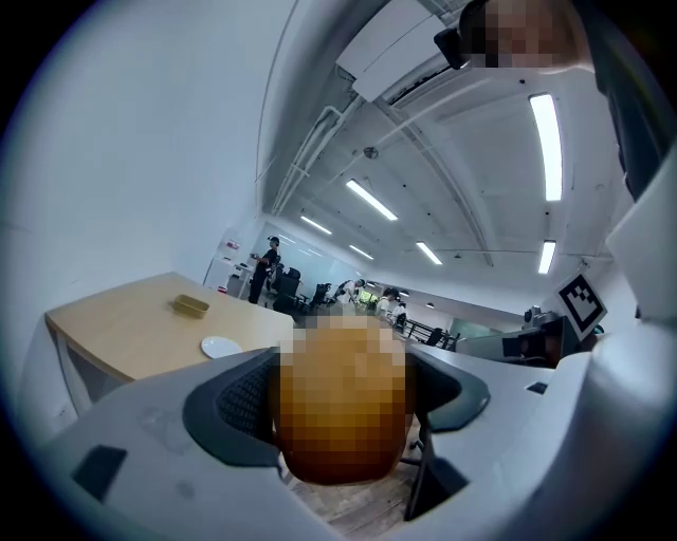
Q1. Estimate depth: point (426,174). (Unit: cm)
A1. Point (426,174) sits about 231.4 centimeters away.

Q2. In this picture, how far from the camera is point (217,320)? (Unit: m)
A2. About 0.623 meters.

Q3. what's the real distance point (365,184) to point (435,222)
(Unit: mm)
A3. Looks like 1881 millimeters.

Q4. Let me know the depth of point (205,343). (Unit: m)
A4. 0.416 meters.

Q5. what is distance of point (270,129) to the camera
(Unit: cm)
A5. It's 119.9 centimeters away.

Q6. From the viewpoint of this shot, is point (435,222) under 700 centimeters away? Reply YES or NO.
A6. YES.

